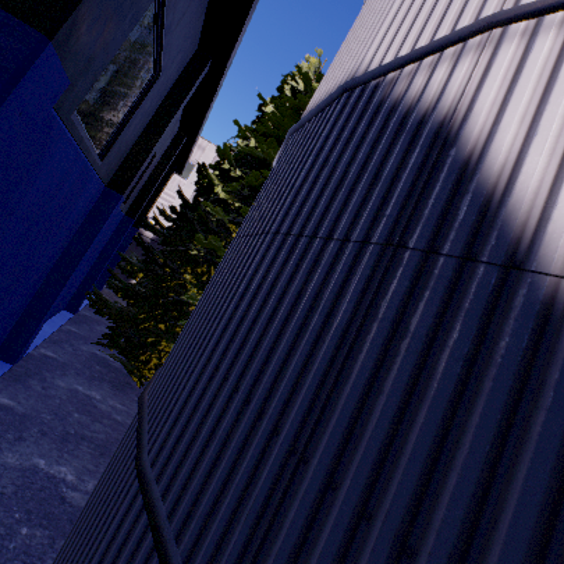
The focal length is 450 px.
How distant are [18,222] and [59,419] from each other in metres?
5.25

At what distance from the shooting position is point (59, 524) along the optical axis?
7550mm

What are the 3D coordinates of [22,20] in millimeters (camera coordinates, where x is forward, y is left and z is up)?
(3283, 1878, 1933)

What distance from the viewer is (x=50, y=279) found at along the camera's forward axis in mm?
12680

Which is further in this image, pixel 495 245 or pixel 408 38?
pixel 408 38

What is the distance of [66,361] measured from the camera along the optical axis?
1515 centimetres

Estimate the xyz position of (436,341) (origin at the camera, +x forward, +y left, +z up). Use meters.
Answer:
(1.64, -0.58, -0.21)

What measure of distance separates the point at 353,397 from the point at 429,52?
2.08 metres

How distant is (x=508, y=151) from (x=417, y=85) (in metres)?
1.01

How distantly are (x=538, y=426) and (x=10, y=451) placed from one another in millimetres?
9542

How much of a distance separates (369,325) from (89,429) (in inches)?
423

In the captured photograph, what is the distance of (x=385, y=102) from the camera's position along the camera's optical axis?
2.73m

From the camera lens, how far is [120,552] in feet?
9.56

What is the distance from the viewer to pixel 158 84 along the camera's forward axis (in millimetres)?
10950

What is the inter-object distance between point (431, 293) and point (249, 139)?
58.5ft

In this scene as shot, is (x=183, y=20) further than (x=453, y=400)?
Yes

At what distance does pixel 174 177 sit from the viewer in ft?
131

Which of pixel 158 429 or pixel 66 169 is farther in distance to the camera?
pixel 66 169

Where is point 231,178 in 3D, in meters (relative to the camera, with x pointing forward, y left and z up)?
(18.11, 1.96, 4.28)

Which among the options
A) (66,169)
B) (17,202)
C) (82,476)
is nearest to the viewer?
(17,202)

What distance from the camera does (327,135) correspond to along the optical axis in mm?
3279

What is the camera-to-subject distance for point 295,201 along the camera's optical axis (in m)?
3.20

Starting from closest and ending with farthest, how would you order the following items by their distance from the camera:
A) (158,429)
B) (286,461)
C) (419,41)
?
(286,461)
(419,41)
(158,429)
